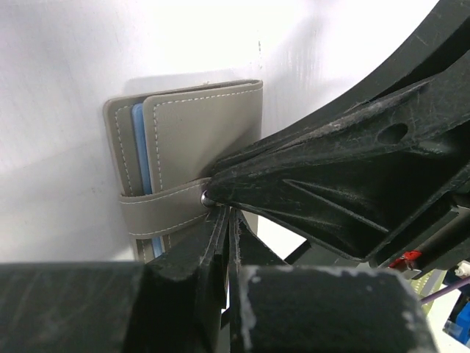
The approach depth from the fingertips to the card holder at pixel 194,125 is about 1.5 cm.
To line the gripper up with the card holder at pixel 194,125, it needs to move 1.4 cm to the left.
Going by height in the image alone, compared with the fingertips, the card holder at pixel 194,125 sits higher.
